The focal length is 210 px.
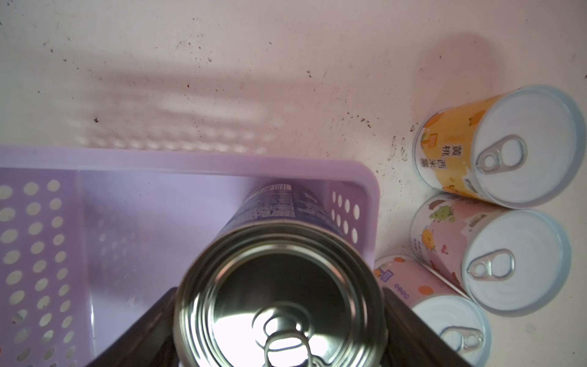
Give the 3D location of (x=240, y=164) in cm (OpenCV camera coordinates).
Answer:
(-2.3, -0.9, 10.9)

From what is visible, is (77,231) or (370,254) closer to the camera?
(370,254)

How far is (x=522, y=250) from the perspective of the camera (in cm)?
14.5

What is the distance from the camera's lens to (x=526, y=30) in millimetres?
184

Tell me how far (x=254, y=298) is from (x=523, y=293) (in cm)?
19.9

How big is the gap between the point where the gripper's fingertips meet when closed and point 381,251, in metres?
0.148

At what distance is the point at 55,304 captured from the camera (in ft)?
0.592

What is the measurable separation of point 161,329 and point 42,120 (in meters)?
0.231

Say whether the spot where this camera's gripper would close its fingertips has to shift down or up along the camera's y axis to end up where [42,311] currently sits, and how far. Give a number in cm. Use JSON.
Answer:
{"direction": "down", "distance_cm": 4.9}

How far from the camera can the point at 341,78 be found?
18.7cm

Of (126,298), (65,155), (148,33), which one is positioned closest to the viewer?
(65,155)

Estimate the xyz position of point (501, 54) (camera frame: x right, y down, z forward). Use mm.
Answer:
(198, -108, 186)

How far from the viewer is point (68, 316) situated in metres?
0.192

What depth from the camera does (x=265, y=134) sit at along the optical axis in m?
0.192

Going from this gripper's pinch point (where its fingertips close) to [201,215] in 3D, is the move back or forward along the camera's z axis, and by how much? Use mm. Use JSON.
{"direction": "forward", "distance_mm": 104}

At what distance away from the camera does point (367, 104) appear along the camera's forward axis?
0.190m

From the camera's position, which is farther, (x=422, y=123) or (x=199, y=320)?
(x=422, y=123)

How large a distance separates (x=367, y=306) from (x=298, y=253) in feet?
0.115

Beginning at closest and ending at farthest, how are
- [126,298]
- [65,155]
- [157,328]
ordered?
[157,328] → [65,155] → [126,298]

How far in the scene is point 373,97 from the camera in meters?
0.189

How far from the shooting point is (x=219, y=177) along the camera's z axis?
0.195 metres

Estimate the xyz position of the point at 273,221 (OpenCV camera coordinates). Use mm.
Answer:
(-4, 15, 84)

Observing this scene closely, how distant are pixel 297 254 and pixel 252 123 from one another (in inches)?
5.40

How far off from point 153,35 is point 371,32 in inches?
7.60

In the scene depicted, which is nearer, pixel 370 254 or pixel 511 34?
pixel 370 254

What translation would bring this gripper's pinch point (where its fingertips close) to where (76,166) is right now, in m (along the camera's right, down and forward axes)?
(-0.110, -0.059, 0.013)

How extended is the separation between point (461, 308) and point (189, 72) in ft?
0.918
